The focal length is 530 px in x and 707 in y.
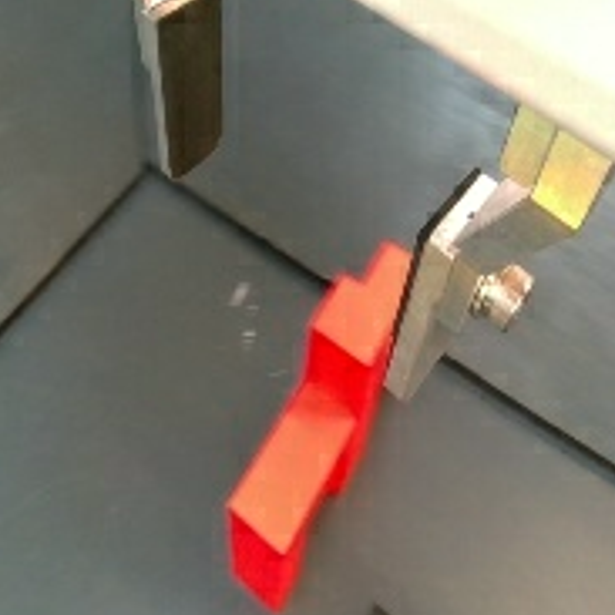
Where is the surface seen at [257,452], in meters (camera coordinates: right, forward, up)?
(-0.031, 0.317, -0.066)

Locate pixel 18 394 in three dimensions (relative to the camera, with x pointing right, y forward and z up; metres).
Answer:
(-0.186, 0.319, -0.042)

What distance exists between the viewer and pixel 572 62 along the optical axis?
0.065m

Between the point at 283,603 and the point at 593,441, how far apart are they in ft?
0.658

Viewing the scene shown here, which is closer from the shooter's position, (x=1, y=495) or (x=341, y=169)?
(x=1, y=495)

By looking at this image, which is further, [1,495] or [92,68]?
[92,68]

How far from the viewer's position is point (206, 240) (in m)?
0.400

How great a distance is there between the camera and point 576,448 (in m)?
0.339

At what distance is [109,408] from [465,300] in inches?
10.23

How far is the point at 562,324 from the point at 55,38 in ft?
1.236

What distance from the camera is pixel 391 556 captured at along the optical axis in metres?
0.293

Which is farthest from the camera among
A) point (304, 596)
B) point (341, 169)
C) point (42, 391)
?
point (341, 169)

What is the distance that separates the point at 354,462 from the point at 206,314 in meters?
0.130

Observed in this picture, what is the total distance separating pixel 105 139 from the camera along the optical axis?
15.93 inches

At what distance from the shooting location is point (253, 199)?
1.303 ft

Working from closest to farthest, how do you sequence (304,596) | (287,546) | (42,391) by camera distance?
(287,546) → (304,596) → (42,391)

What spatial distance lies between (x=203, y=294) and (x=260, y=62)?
0.450 feet

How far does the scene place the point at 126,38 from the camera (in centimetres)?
42.2

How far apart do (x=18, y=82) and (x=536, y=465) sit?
15.46 inches

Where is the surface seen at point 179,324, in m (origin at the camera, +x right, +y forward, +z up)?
(-0.089, 0.359, -0.009)

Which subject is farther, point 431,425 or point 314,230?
point 314,230

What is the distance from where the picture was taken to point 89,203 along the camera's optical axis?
1.281 ft

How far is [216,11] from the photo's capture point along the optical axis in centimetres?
12.9
